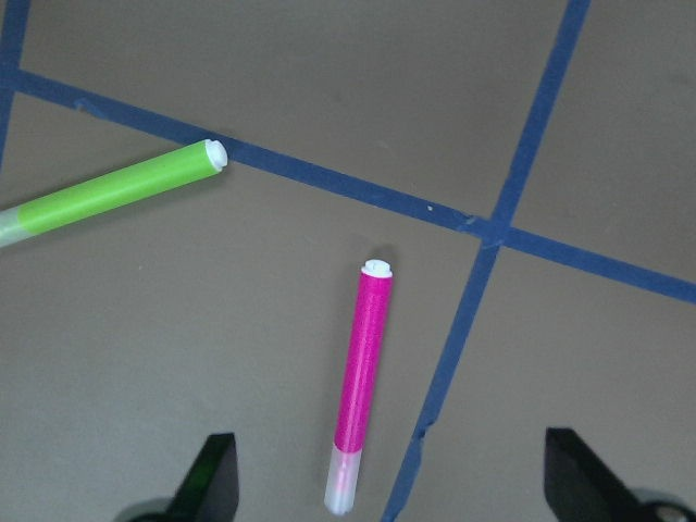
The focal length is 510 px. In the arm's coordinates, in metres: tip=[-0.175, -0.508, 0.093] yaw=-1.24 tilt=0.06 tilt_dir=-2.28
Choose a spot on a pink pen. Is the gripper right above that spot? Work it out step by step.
Pink pen: pixel (375, 277)
Spot straight below the gripper: (369, 351)
Offset right in the picture ≈ 0.004 m
Offset up in the picture ≈ 0.037 m
Picture right, in the arm's axes = (cos(yaw), sin(yaw)) = (cos(-1.24), sin(-1.24)) = (0.325, -0.946)
Picture up, in the arm's axes = (-sin(yaw), cos(yaw)) = (0.946, 0.325)
Move = offset right × picture right + offset up × picture up = 0.004 × (0.325, -0.946) + 0.037 × (0.946, 0.325) = (0.036, 0.008) m
Goal = tip + move = (-0.175, -0.508) + (0.036, 0.008) = (-0.139, -0.500) m
Distance to move = √(0.036² + 0.008²) = 0.037 m
Lined up (within 0.02 m)? 0.037 ≥ 0.02, so no
